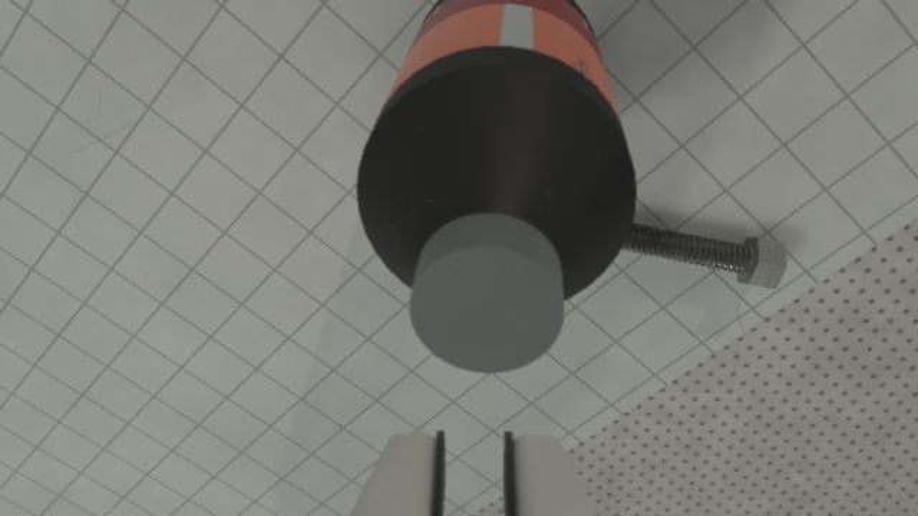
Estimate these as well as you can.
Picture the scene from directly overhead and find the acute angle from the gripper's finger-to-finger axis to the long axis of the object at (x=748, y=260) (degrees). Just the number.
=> 11
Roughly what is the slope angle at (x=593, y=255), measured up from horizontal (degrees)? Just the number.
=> 55
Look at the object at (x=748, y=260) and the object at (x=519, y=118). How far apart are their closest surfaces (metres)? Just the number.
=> 0.029
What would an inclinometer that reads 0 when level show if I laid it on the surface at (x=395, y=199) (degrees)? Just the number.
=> 55
